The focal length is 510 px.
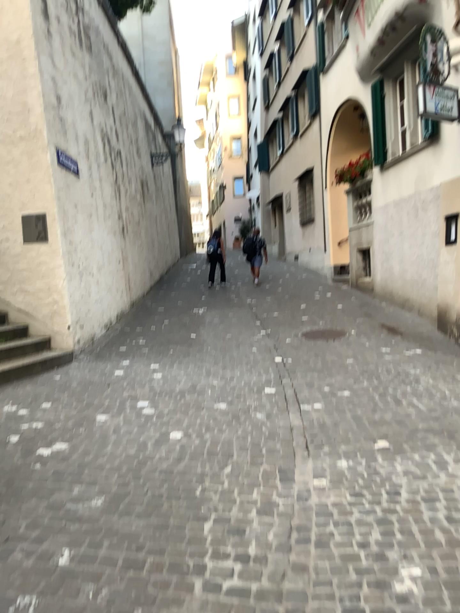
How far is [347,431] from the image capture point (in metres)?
3.62

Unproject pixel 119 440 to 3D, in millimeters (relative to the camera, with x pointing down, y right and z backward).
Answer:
(967, -749, -3494)

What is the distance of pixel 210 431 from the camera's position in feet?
12.1

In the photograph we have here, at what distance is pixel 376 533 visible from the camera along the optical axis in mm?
2307

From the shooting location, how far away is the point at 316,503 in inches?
103

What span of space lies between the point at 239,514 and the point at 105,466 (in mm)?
973

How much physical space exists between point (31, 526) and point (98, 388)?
2.33 m

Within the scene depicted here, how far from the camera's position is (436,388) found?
441 centimetres

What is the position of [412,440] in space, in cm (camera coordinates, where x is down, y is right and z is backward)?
(92, 120, -334)

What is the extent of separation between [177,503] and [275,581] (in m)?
0.79

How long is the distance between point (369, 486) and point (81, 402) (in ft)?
8.34

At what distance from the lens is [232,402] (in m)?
4.38

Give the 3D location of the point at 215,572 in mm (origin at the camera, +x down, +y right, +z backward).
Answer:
(1120, -55, -2092)

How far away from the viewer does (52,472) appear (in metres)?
3.03

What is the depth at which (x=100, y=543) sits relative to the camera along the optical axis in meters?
2.30

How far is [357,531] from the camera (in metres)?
2.34
